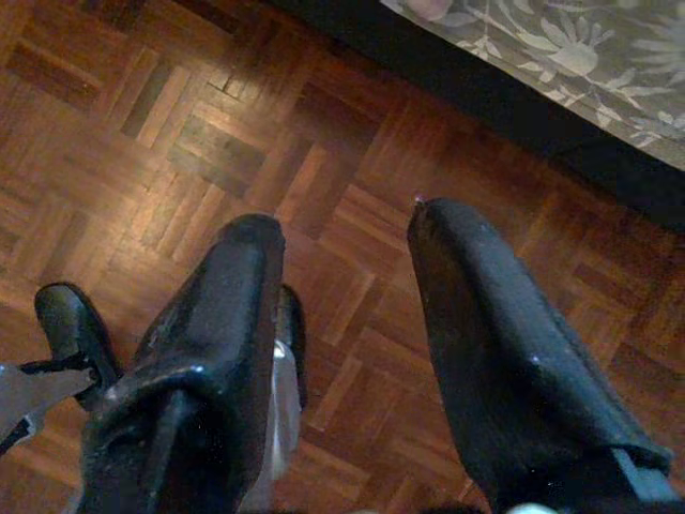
- the camera and the spot at column 534, row 254 more than 300 millimetres apart?
A) Yes
B) No
- A
- What distance is the spot at column 278, row 235 from the camera at?
A) 55 millimetres
B) 35 millimetres
C) 87 millimetres
D) 139 millimetres
- C
- Need to know the nearer one: the spot at column 423, row 109 or the spot at column 49, row 403.
A) the spot at column 423, row 109
B) the spot at column 49, row 403
- B
- What's the depth of the spot at column 349, row 223 in this frame?
A) 679 millimetres
B) 424 millimetres
C) 265 millimetres
- A
